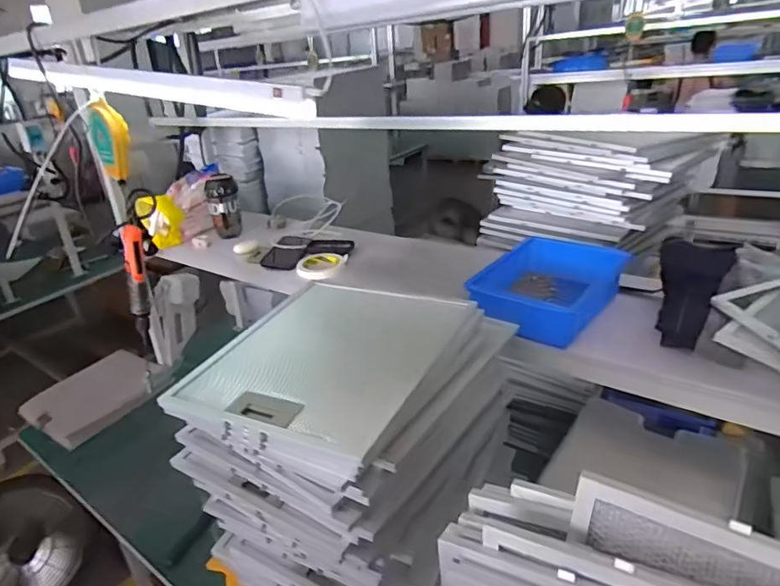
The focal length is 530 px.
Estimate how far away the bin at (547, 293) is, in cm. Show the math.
Edges: (607, 247), (521, 337)
Physical size ≈ 20.6 cm
Size in the image = √((607 − 521)² + (337 − 247)²) = 124 px
Distance from the camera = focal length × physical size / size in the image = 530 × 20.6 / 124 = 88.0 cm
